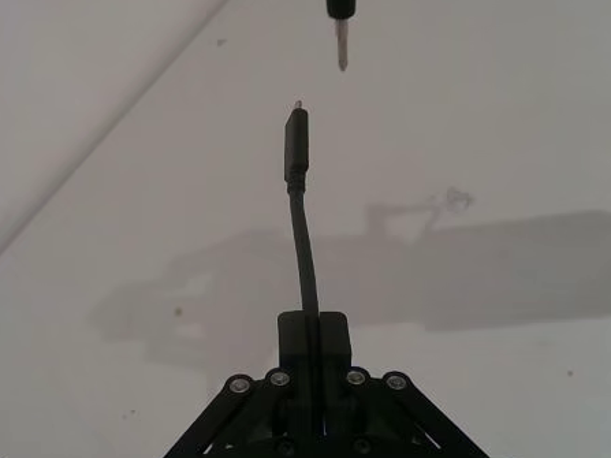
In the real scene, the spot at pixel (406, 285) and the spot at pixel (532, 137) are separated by 13 cm, point to point.
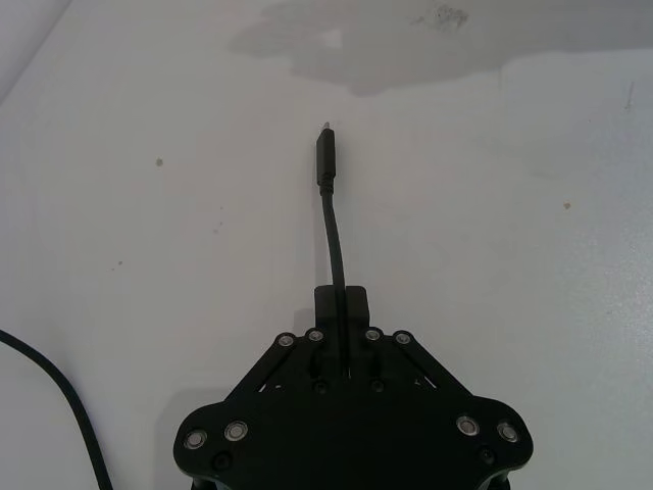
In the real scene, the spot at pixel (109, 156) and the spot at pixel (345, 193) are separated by 17 cm, point to point.
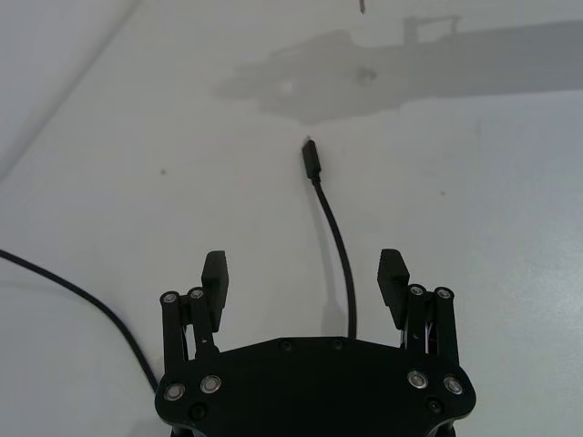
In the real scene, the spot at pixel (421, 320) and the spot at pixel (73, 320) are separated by 28 cm, point to point.
